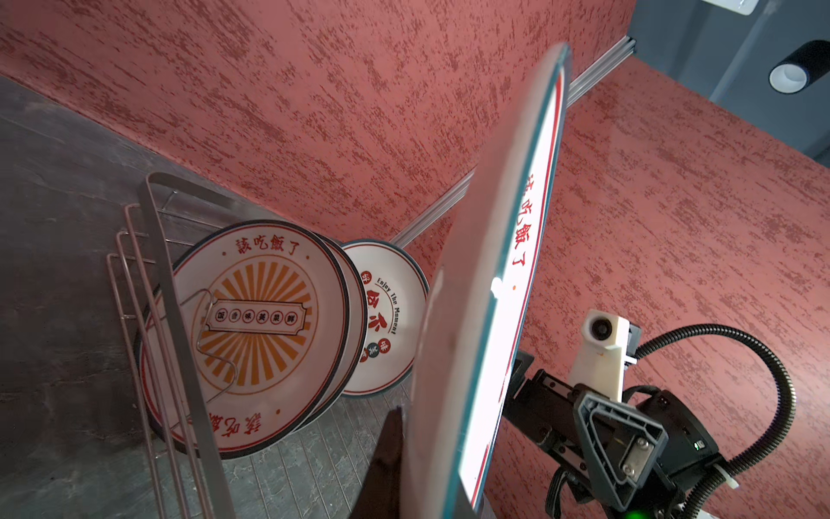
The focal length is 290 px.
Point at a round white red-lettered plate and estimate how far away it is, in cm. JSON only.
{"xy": [269, 271], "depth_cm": 26.8}
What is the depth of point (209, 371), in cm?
24.0
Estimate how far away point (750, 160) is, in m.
0.643
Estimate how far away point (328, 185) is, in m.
0.658
